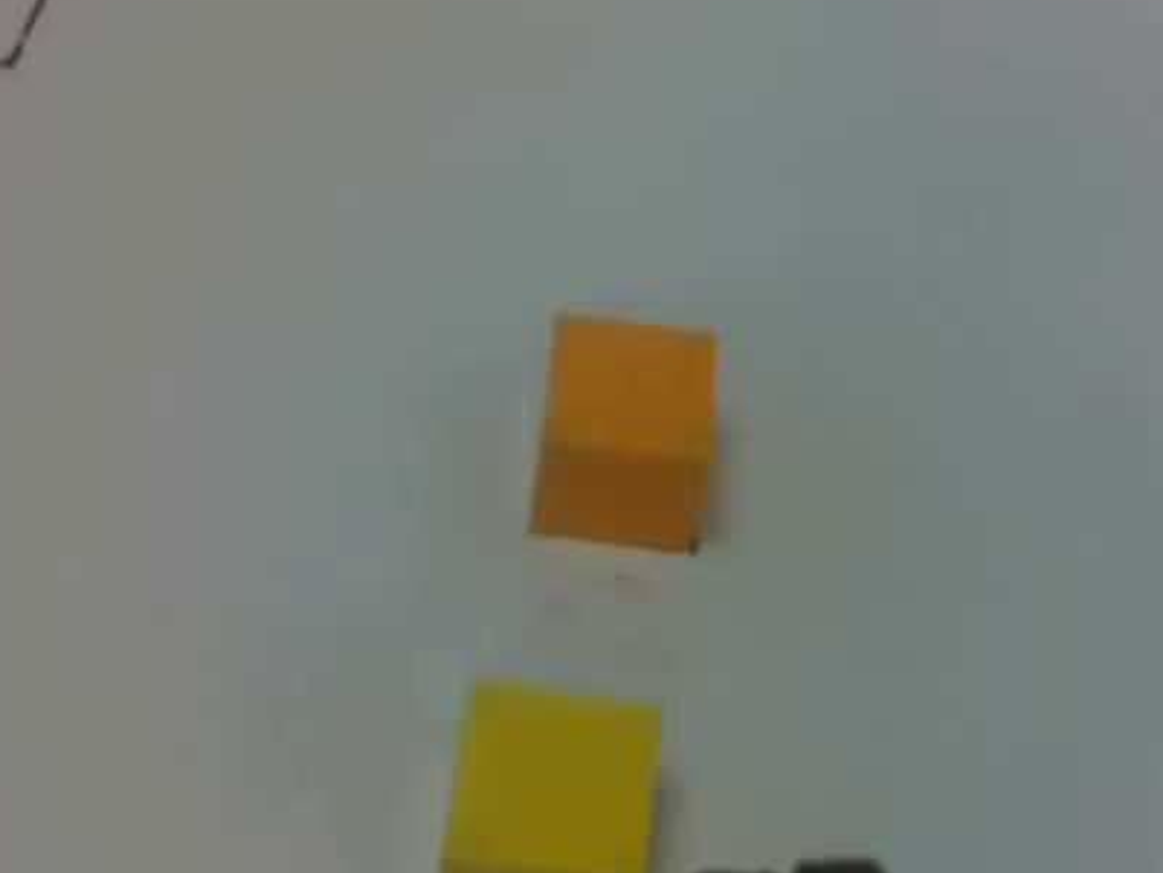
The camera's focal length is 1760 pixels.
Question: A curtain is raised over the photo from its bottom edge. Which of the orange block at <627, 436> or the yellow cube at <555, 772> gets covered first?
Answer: The yellow cube

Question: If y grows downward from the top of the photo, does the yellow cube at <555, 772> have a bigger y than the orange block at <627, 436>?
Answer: Yes

